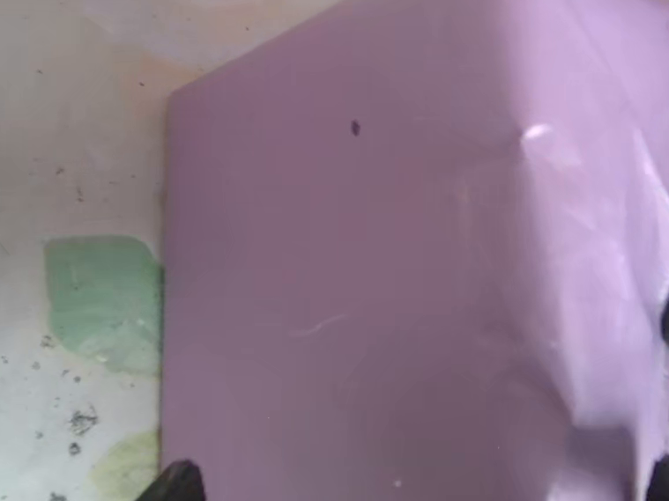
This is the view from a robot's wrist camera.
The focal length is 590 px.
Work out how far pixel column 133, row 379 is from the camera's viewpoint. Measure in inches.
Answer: Maybe 7.2 in.
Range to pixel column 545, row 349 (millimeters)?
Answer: Its depth is about 87 mm.
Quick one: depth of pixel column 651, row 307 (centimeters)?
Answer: Estimated at 10.3 cm.
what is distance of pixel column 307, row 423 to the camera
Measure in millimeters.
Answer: I'd say 129 mm.
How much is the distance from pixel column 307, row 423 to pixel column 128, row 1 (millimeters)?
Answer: 123 mm
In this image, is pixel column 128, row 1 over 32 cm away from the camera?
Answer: nope
